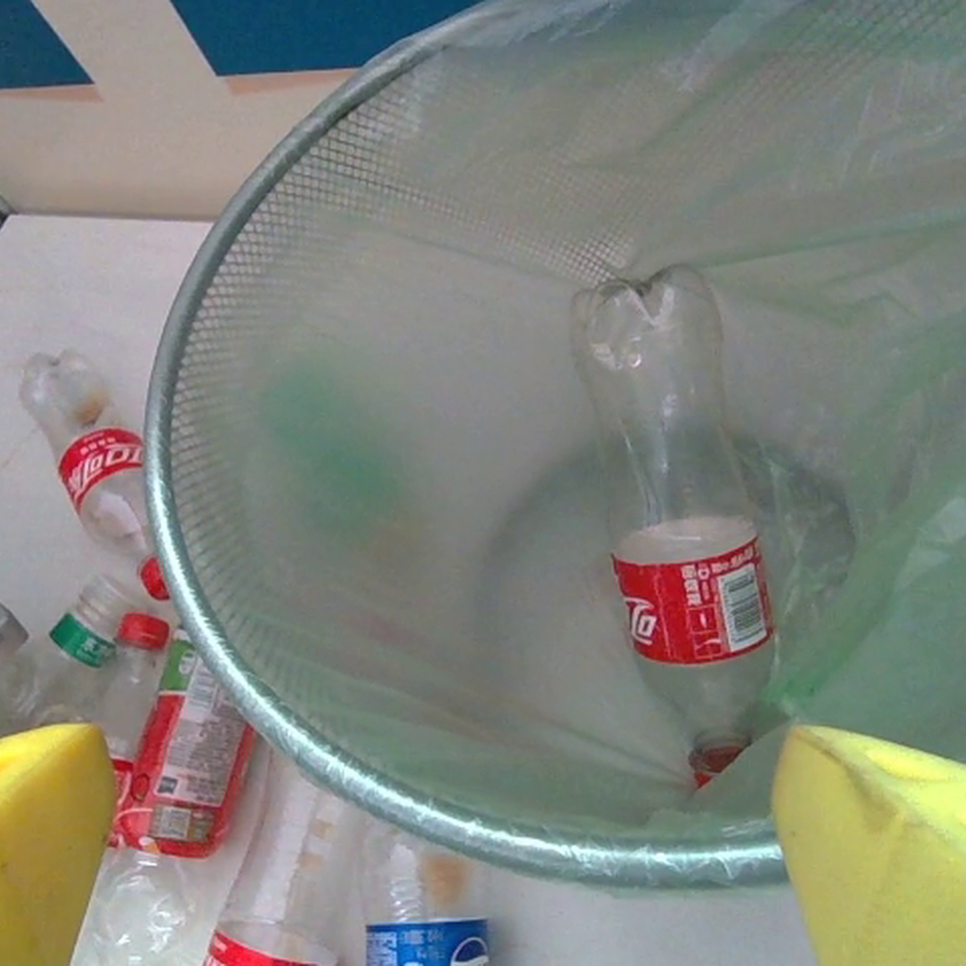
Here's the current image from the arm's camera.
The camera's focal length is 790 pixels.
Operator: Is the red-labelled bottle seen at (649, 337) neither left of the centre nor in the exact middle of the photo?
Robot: Yes
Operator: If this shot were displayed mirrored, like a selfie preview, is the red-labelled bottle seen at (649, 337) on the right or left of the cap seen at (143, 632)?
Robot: Left
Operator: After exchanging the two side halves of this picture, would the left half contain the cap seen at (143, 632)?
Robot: No
